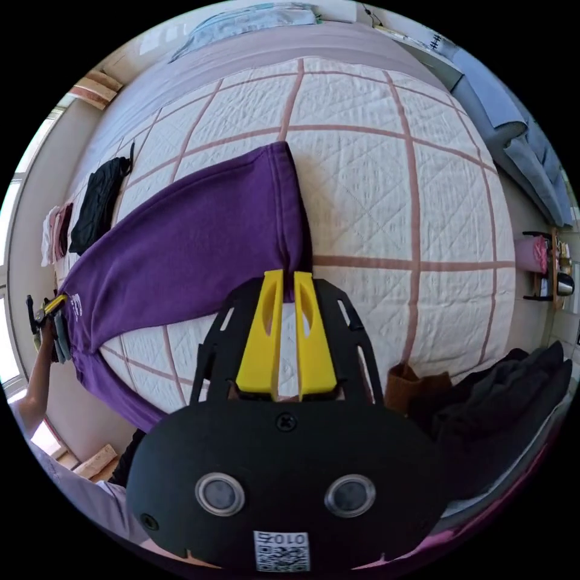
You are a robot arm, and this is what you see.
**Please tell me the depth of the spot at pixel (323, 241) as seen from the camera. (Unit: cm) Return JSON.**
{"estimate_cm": 17.9}

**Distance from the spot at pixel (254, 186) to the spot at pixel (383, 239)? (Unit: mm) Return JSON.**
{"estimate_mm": 158}

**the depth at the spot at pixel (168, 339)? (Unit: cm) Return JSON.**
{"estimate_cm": 22.9}

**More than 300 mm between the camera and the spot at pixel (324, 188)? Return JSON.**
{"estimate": false}

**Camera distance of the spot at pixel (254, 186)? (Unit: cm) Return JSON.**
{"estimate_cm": 16.7}

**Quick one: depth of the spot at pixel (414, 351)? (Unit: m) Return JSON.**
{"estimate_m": 0.184}

